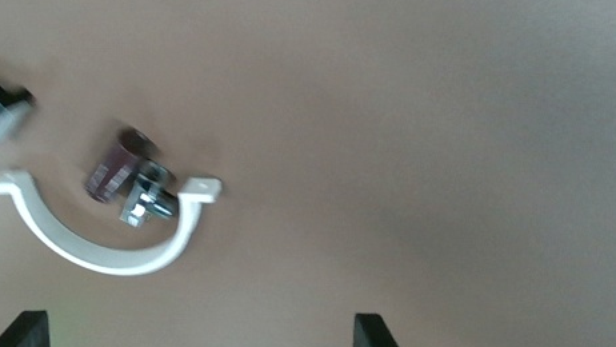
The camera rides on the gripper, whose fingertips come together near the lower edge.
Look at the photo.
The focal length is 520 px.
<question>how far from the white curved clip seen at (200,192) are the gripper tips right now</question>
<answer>24.2 cm</answer>
